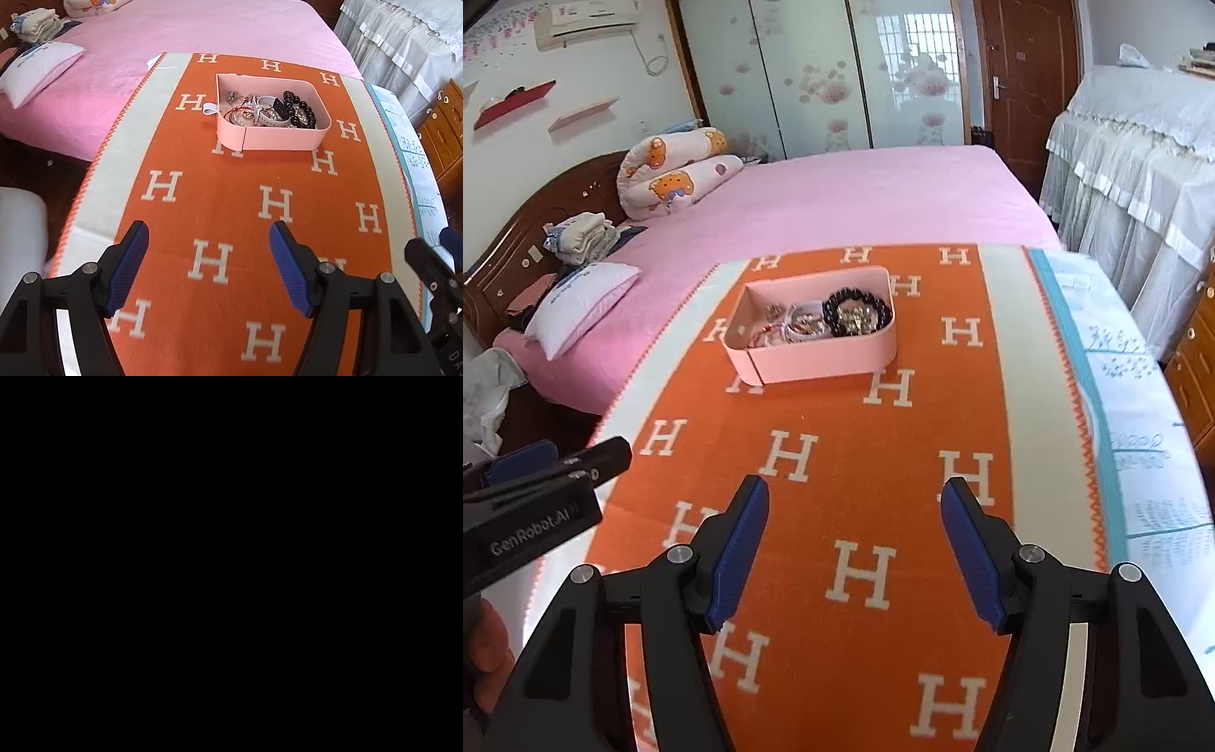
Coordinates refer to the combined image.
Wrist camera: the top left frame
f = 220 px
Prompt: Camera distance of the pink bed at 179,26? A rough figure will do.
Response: Somewhere near 34 in.

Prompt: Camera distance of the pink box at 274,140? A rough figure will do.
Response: Somewhere near 12 in.

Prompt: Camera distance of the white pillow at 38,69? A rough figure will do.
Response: Somewhere near 20 in.

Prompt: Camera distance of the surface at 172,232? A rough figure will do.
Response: Somewhere near 10 in.

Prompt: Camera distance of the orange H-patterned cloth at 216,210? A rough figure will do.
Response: Somewhere near 11 in.

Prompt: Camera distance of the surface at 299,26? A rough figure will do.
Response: Somewhere near 38 in.

